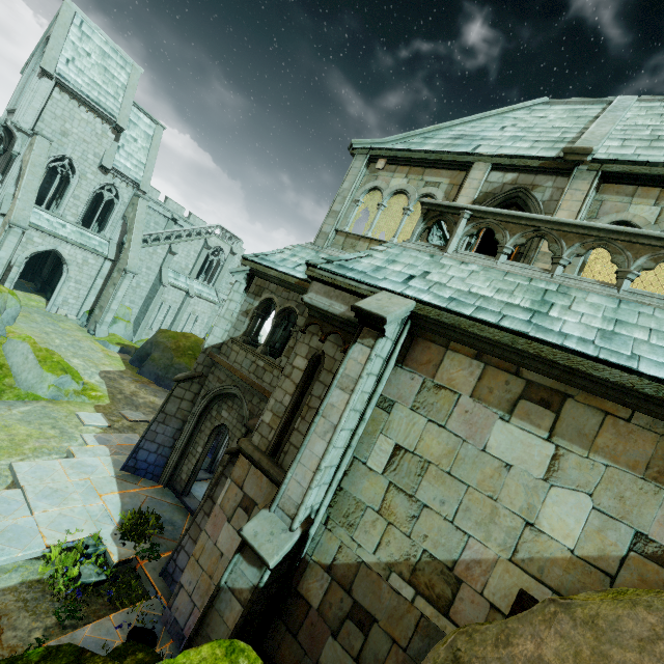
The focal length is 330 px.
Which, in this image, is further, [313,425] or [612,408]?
[313,425]

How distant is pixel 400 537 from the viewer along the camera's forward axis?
542 centimetres

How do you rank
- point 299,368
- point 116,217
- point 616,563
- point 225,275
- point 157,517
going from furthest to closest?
point 225,275 → point 116,217 → point 157,517 → point 299,368 → point 616,563

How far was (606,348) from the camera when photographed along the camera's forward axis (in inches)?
181

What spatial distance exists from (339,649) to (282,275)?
9.01 meters

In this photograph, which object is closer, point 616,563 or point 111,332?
point 616,563

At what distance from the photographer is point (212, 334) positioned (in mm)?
11688

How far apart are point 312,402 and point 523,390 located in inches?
151

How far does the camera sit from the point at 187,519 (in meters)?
10.6

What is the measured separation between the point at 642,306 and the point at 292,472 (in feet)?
20.7

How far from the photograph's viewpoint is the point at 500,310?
5.49 m

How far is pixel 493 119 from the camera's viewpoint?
13000mm

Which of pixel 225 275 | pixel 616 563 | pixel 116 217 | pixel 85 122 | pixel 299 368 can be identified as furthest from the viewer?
pixel 225 275

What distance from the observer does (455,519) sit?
16.8 feet

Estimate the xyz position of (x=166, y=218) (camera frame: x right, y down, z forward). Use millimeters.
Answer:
(-17149, -11773, 34406)

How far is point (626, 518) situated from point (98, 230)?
37.7 meters

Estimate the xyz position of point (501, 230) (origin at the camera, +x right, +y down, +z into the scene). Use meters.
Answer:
(3.48, -2.08, 6.82)

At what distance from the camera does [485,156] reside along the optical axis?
9.72 meters

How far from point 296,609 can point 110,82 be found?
1379 inches

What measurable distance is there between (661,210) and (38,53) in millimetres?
37128

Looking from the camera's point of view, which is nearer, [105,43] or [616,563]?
[616,563]

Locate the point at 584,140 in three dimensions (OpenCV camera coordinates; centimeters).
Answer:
(694, -526, 912)

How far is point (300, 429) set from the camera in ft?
22.6
